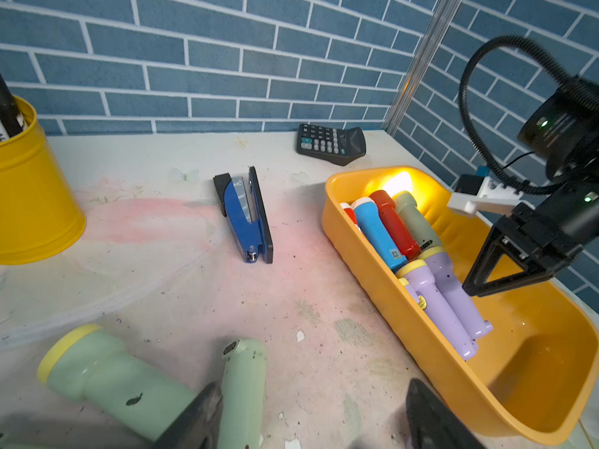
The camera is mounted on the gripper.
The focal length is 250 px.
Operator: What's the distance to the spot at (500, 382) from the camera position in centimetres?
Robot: Estimated at 28 centimetres.
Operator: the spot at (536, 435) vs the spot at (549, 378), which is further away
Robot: The spot at (549, 378).
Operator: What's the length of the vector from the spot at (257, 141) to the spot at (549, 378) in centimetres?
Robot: Straight line: 55 centimetres.
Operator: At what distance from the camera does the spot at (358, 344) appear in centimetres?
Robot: It's 28 centimetres away.
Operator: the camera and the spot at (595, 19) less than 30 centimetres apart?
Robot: no
